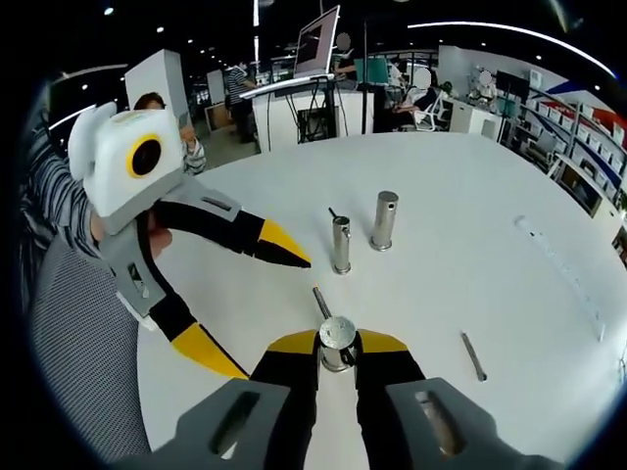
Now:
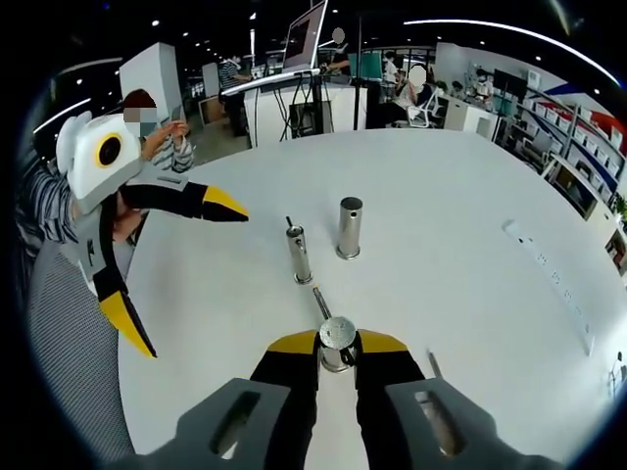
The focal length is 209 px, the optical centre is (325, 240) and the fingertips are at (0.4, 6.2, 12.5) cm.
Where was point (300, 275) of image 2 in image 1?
[338, 265]
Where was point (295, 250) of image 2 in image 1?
[339, 238]
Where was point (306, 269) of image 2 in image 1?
[345, 259]
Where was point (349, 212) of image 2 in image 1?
[386, 204]
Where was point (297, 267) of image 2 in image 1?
[338, 256]
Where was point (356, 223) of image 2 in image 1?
[391, 216]
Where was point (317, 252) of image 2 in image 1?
[354, 243]
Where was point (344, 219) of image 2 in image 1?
[381, 211]
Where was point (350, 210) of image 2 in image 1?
[387, 202]
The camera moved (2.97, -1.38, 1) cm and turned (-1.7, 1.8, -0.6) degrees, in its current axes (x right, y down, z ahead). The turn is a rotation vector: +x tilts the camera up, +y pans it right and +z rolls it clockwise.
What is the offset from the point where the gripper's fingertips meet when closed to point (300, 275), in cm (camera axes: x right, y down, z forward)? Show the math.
Same point in image 1: (338, 265)
Lens distortion: small
With the camera's turn undone = (338, 265) rotated by (1.7, -1.8, 0.6) degrees = (331, 259)
Disparity in x = 331 - 300 = 31 px
Pixels from centre = 331 - 325 = 6 px
Depth = (focal length * move right - pixels from centre * move ahead) / disparity = (209 * 2.97 - 6 * 1) / 31 = (620.73 - 6) / 31 = 614.73 / 31 = 19.8 cm
Right of the camera ≈ -2.5 cm
Down from the camera ≈ 3.4 cm
From the fingertips = (right, down, depth) - fingertips = (-2.5, 3.4, 19.8) - (0.4, 6.2, 12.5) = (-2.9, -2.8, 7.3) cm
Between the fingers? no
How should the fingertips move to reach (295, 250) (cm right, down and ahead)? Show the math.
Same point in image 1: (339, 238)
Lens distortion: small
With the camera's turn undone = (339, 238) rotated by (1.7, -1.8, 0.6) degrees = (332, 232)
Disparity in x = 332 - 295 = 37 px
Pixels from centre = 332 - 325 = 7 px
Depth = (focal length * move right - pixels from centre * move ahead) / disparity = (209 * 2.97 - 7 * 1) / 37 = (620.73 - 7) / 37 = 613.73 / 37 = 16.6 cm
Right of the camera = (x - centre x) * depth / focal length = (295 - 325) * 16.6 / 209 = -2.4 cm
Down from the camera = (y - centre y) * depth / focal length = (250 - 240) * 16.6 / 209 = 0.8 cm
From the fingertips = (right, down, depth) - fingertips = (-2.4, 0.8, 16.6) - (0.4, 6.2, 12.5) = (-2.8, -5.4, 4.1) cm
Between the fingers? no
